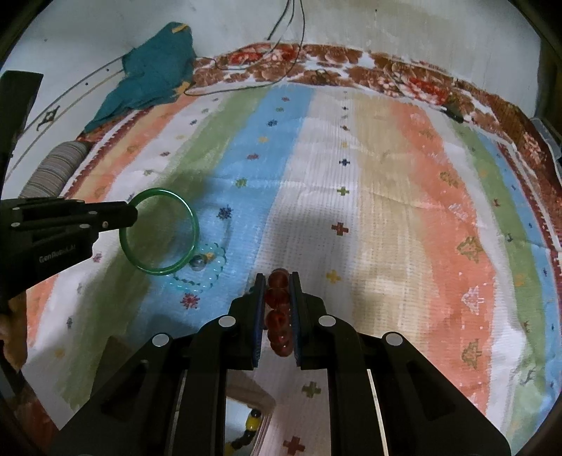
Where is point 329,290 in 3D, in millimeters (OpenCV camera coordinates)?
(49, 61, 204)

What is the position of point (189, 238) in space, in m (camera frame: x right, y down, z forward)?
(-0.115, 0.012, 0.255)

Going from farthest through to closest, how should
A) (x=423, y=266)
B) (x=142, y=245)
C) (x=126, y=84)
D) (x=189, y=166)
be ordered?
(x=126, y=84) > (x=189, y=166) > (x=142, y=245) > (x=423, y=266)

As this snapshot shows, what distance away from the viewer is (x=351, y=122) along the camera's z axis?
1.240 feet

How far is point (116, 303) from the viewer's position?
0.199 metres

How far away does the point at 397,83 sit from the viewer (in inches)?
19.64

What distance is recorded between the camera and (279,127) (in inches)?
14.95

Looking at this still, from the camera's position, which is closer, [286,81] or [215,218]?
[215,218]

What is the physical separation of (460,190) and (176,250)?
43.9cm

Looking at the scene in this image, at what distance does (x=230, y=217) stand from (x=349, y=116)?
332mm

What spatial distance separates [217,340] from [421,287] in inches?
8.61

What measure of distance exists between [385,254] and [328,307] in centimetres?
8.7

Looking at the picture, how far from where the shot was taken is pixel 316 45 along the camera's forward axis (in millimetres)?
604

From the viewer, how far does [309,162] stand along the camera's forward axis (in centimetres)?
31.1

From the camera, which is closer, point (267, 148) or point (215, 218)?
point (215, 218)

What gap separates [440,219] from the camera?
23.6cm

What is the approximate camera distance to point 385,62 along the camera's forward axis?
1.726 feet
